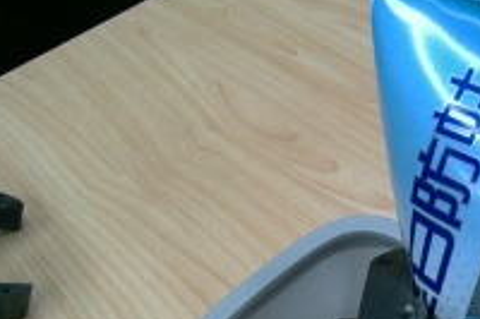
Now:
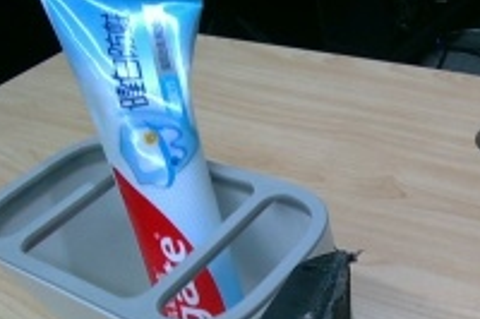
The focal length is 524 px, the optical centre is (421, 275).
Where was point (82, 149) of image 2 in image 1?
[351, 235]
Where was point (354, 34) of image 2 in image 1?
out of view
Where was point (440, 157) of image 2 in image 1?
out of view
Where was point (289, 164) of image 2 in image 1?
out of view
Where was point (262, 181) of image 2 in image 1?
out of view
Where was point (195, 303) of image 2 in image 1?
out of view
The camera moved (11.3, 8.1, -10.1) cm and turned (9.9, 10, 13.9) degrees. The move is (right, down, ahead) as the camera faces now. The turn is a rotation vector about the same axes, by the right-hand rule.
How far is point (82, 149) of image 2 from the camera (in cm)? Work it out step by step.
Same point in image 1: (351, 235)
Lens distortion: small
Corrected for the turn = (351, 235) rotated by (-9.9, -10, -13.9) degrees = (258, 356)
Disparity in y = 356 - 149 = 207 px
Pixels from centre = 356 - 275 = 81 px
Depth = (focal length × move down - pixels from centre × move ahead) / disparity = (524 × 8.1 - 81 × (-10.1)) / 207 = (4244.4 - (-818.1)) / 207 = 5062.5 / 207 = 24.5 cm
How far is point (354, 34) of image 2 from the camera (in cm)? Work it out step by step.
Same point in image 1: out of view, so can't triangulate
Depth ≈ 148.4 cm
